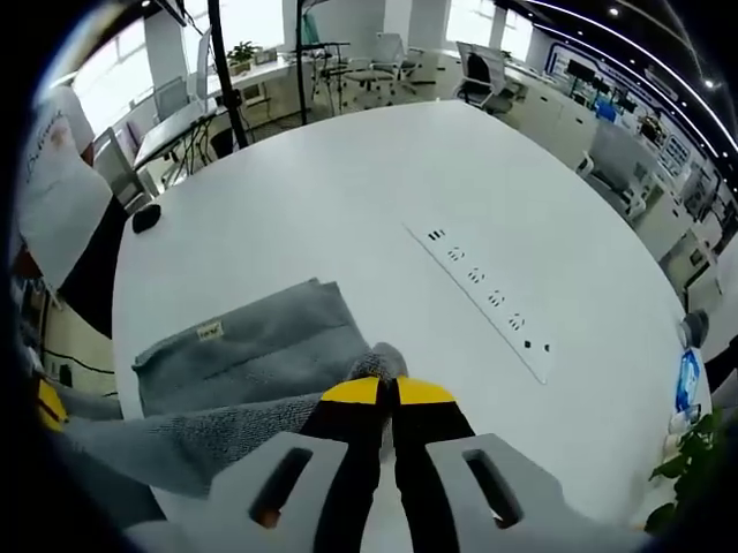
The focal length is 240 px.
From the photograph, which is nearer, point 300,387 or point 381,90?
point 300,387

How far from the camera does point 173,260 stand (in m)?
0.307

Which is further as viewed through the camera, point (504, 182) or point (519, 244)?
point (504, 182)

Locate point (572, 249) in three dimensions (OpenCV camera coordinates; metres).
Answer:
(0.359, -0.038, 0.351)

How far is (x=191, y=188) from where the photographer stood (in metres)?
0.412

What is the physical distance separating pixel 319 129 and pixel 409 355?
0.564m

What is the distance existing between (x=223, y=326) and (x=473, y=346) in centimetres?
30.6

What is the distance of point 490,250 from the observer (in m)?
0.337

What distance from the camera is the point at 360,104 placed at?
2.320m

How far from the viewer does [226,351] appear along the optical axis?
23.3 cm

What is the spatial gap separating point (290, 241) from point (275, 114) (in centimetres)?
274.0

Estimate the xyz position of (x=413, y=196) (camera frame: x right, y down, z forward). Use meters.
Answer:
(0.055, -0.123, 0.394)

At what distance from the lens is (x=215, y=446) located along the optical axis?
153 millimetres

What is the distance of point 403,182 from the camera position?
414 mm

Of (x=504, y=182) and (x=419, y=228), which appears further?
(x=504, y=182)

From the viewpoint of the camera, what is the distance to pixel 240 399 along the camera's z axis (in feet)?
0.674
